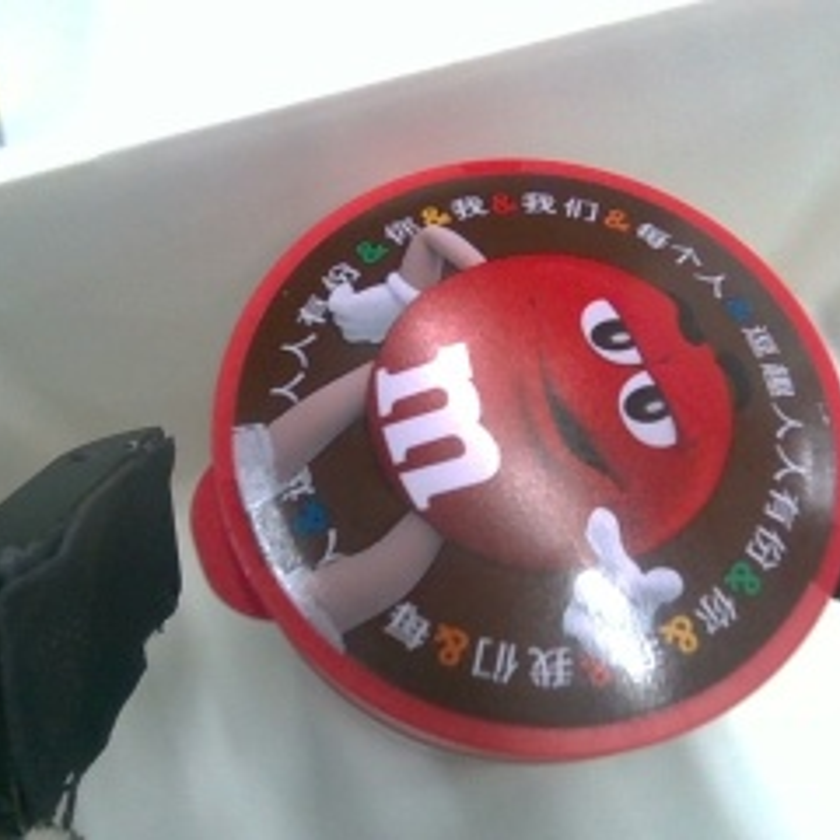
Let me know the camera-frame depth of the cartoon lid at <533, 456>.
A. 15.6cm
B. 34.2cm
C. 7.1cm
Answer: C
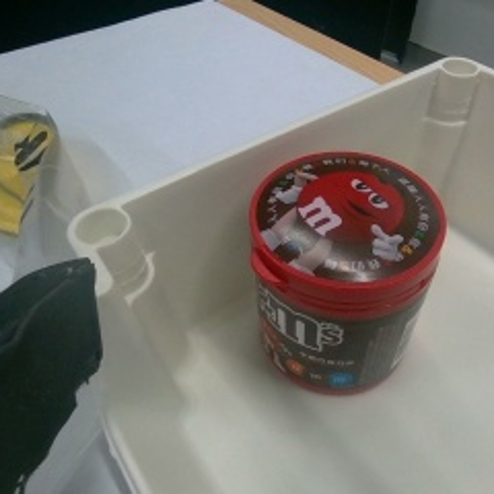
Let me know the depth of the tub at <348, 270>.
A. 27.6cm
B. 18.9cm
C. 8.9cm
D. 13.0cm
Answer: D
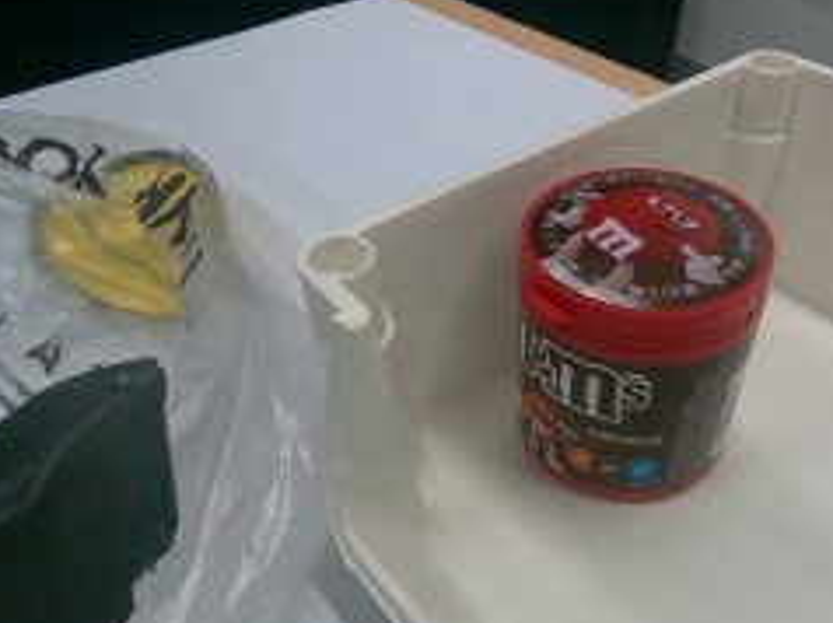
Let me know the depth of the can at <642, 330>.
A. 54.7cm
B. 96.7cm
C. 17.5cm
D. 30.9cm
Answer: C
